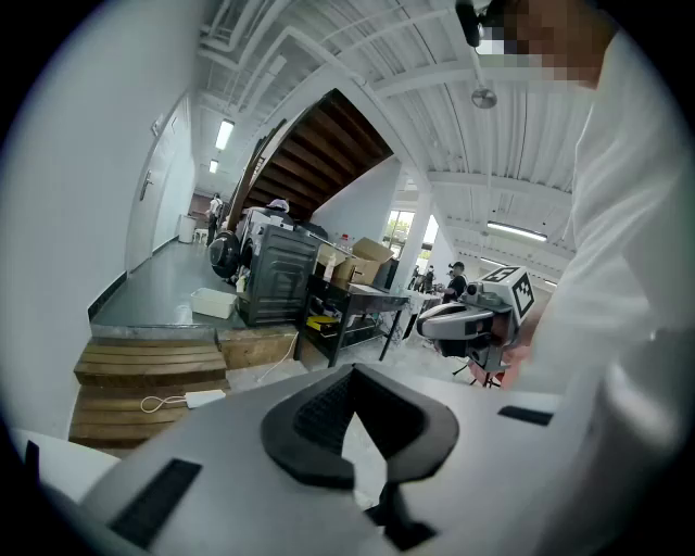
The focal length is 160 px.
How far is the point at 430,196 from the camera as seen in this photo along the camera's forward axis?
2489mm

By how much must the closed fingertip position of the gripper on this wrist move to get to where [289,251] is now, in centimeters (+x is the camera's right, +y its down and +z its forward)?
(-51.2, -30.8, 120.4)

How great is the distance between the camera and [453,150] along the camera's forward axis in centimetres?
165.5

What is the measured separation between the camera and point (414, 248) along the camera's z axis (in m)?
2.697

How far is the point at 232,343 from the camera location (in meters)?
1.064

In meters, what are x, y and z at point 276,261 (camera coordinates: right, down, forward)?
(-0.597, -0.168, 1.265)

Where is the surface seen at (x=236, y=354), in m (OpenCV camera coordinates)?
(-0.908, 0.587, 1.095)

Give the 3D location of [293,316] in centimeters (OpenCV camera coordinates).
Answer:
(-55.9, 35.2, 157.6)

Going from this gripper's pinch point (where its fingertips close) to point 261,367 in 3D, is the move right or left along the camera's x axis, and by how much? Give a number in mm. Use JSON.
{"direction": "left", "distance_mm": 754}

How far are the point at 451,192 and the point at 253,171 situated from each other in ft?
11.435

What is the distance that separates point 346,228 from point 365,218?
0.360 m

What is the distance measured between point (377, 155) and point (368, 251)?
167.8 centimetres

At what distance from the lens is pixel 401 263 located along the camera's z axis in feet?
9.360

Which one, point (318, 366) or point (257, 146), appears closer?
point (318, 366)

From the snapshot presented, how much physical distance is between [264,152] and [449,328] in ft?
11.035

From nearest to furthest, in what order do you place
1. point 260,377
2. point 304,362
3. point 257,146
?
1. point 260,377
2. point 304,362
3. point 257,146

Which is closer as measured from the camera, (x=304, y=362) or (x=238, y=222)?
(x=304, y=362)

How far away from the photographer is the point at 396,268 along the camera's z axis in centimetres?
289.2

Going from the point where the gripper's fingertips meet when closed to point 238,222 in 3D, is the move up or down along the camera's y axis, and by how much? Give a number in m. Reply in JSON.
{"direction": "up", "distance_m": 1.070}

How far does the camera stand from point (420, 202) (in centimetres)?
258.7

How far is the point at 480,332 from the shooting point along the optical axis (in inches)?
6.84

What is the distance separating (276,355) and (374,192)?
2.508 metres

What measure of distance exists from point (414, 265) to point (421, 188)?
133.9cm

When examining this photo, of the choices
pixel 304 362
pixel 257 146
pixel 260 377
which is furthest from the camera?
pixel 257 146

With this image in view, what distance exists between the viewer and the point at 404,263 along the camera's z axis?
2.817 metres

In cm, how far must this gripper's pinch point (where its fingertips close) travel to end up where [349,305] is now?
100.6

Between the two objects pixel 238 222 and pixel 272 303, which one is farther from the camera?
pixel 238 222
